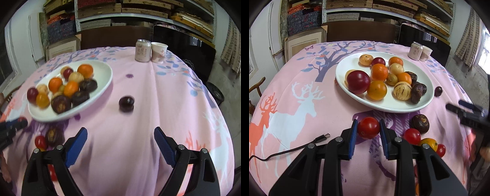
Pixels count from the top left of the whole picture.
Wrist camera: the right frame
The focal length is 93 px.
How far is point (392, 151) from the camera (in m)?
0.064
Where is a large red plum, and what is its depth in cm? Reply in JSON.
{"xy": [358, 82], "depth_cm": 14.5}
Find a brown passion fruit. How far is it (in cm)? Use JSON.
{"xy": [421, 123], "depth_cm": 14.3}
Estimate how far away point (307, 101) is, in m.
0.170
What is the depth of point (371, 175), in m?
0.100
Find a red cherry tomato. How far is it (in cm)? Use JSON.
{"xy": [368, 127], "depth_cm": 10.5}
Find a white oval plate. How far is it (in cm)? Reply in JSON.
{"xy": [428, 84], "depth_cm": 21.2}
